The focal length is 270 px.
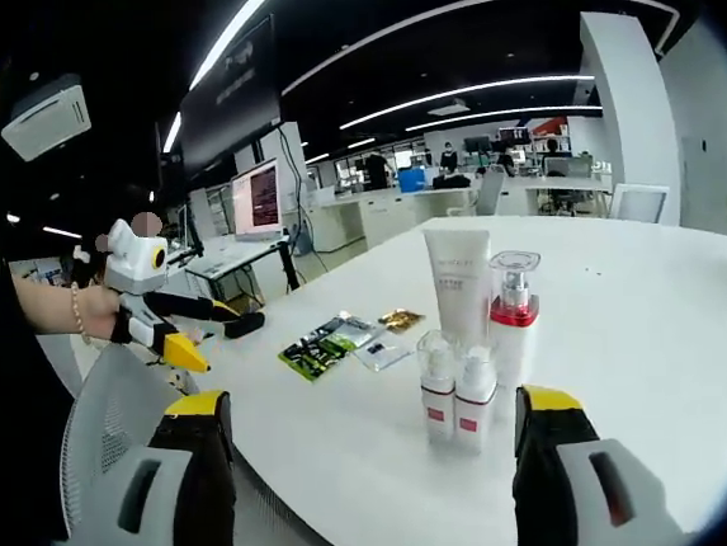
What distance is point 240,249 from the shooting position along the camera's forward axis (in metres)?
0.779

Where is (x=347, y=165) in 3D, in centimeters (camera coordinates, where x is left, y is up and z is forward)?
(35.6, 224.1, 529.5)

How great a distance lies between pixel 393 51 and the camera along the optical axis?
8.849 ft

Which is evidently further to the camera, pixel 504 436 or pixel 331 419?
pixel 331 419

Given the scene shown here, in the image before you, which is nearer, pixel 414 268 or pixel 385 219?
pixel 414 268

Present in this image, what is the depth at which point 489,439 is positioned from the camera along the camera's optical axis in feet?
0.665

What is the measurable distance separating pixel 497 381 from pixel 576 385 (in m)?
0.125

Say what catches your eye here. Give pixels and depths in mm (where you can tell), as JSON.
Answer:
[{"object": "red-collared pump bottle", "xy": [513, 311], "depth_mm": 183}, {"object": "tall white tube", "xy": [461, 282], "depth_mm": 216}, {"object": "green packet", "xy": [311, 354], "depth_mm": 414}, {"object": "white table", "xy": [655, 352]}]

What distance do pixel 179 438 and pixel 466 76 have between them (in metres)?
5.145

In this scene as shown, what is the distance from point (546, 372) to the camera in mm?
253

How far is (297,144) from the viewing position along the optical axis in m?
4.748

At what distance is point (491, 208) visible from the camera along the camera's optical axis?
1.897 metres

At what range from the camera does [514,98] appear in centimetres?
415.0

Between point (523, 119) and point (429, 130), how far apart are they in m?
2.220

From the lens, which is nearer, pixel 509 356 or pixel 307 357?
pixel 509 356

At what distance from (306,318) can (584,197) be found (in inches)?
129.78

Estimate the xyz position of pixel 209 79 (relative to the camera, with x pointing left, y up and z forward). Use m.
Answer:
(0.527, 0.654, 0.618)

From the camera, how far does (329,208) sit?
3872 mm
